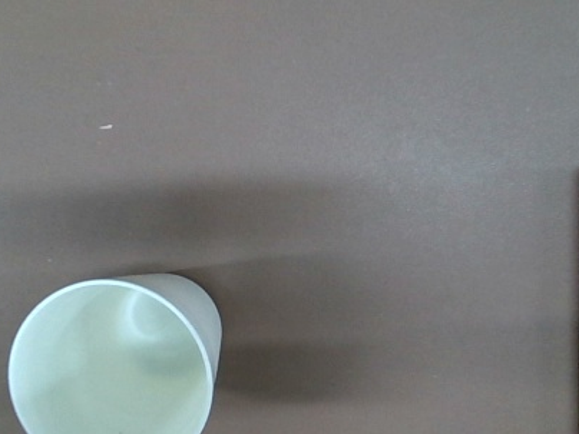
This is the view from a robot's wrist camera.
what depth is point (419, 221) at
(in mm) 266 millimetres.
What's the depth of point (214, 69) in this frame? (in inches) 10.6 inches.
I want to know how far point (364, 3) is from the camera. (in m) 0.264 metres.
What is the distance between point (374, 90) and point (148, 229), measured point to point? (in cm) 12.8 centimetres.
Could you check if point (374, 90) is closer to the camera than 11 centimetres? No.
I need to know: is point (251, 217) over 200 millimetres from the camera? Yes.
